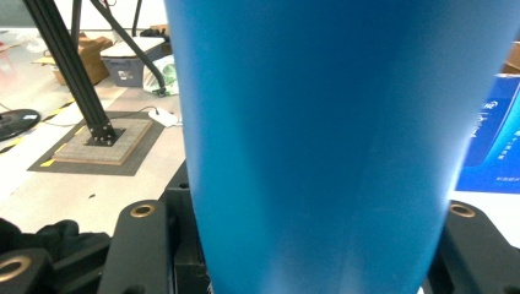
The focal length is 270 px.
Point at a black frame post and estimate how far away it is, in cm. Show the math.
Location: (74, 67)
Opposite edges: (61, 75), (83, 65)
Size in pixels = √((83 - 61)² + (75 - 65)²) = 24 px
Actual size ≈ 12.0 cm
Distance from the camera = focal length · actual size / size in pixels = 270 · 12.0 / 24 = 135.0 cm
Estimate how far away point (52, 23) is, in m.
1.246
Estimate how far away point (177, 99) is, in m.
2.055
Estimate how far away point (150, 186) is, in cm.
132.5
